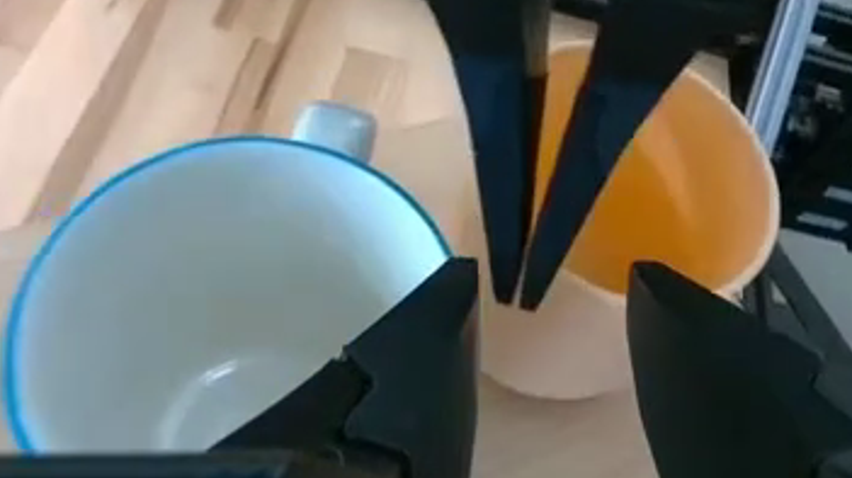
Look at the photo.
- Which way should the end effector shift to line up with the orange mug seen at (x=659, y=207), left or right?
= right
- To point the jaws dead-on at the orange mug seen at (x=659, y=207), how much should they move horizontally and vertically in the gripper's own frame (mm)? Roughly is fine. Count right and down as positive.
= [44, 44]
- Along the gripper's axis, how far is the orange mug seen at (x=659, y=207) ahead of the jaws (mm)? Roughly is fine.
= 131
